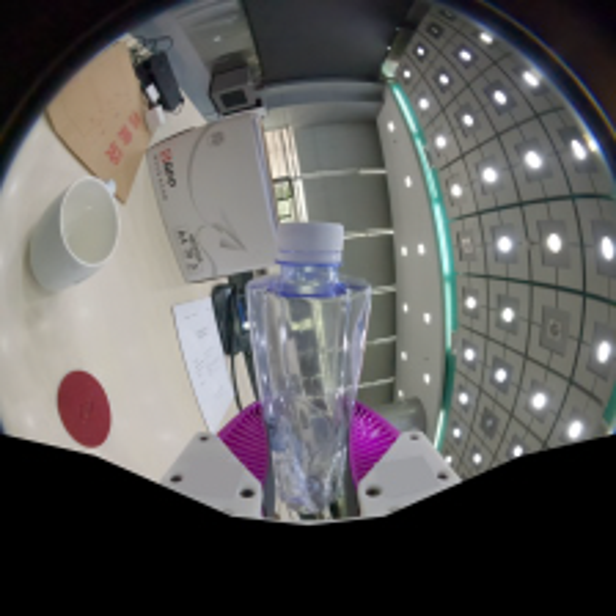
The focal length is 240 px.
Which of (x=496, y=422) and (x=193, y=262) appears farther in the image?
(x=496, y=422)

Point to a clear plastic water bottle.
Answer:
(312, 372)

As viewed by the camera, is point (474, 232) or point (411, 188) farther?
point (411, 188)

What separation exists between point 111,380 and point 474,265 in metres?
3.268

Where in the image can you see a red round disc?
(83, 408)

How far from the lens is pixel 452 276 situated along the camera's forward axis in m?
3.050

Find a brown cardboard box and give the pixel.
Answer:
[111, 111]

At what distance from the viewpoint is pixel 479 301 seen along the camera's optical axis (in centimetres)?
243.5

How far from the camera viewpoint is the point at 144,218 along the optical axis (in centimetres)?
32.8

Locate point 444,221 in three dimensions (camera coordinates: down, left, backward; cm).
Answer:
(-125.0, -197.2, -296.0)

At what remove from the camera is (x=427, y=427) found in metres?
4.167

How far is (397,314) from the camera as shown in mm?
5760

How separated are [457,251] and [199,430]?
3.407m

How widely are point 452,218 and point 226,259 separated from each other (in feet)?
10.788

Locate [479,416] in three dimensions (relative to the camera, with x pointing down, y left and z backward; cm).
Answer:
(151.9, -235.2, -240.0)

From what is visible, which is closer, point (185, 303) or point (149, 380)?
point (149, 380)

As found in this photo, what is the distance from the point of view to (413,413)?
441.4 centimetres

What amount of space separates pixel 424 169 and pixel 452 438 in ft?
14.895

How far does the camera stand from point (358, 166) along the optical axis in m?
4.532

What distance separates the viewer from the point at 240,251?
451 mm

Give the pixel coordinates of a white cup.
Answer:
[75, 229]
